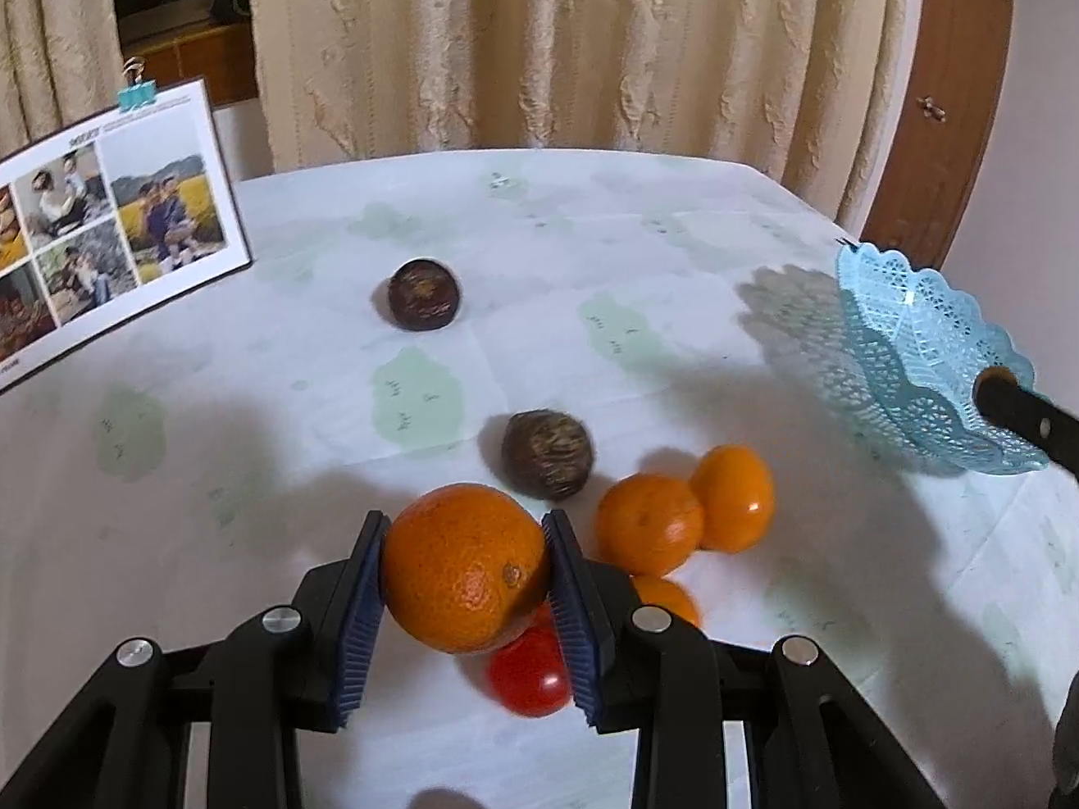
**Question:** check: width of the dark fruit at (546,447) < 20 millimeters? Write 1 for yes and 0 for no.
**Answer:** 0

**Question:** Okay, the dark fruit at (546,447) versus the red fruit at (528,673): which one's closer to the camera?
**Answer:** red fruit

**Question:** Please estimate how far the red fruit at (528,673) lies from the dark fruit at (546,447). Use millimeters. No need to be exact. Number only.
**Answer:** 88

